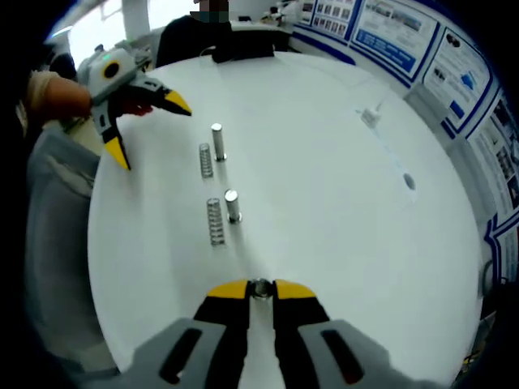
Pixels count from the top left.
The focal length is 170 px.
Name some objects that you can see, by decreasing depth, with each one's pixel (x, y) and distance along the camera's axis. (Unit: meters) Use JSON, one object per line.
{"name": "white power adapter", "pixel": [371, 117], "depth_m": 0.292}
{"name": "metal spring", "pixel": [204, 151], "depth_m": 0.225}
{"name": "metal spring", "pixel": [215, 222], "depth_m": 0.188}

